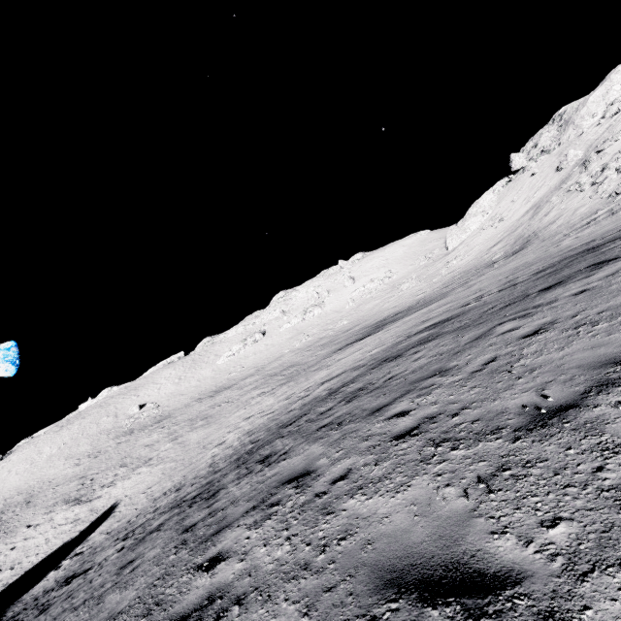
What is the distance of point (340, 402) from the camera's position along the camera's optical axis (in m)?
11.4

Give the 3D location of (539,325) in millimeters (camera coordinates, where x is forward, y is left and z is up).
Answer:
(7402, -5448, -359)

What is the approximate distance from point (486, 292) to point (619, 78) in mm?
49590

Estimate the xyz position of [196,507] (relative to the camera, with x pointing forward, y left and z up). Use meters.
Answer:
(9.31, 3.42, -5.92)

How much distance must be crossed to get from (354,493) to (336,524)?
557mm

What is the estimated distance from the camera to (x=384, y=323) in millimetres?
34781

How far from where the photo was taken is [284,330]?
2795 inches

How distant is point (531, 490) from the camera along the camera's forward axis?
112 inches

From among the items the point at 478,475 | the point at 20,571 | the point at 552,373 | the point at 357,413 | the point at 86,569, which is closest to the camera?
the point at 478,475

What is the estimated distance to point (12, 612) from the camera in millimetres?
15562

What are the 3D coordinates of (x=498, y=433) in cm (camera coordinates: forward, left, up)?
(401, -243, -159)

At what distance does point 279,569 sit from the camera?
147 inches

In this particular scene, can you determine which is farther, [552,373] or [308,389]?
[308,389]

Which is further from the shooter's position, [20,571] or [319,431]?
[20,571]

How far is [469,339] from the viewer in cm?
954

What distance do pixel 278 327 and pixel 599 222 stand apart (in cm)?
5916

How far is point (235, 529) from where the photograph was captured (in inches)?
214

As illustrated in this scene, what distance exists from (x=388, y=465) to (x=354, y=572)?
1.80 meters

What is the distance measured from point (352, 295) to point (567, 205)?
39298mm

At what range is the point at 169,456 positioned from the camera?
3112 cm

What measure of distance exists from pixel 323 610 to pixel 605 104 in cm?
6435

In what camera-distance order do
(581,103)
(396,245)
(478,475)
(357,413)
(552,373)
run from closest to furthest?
1. (478,475)
2. (552,373)
3. (357,413)
4. (581,103)
5. (396,245)

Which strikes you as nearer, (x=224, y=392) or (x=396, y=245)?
(x=224, y=392)
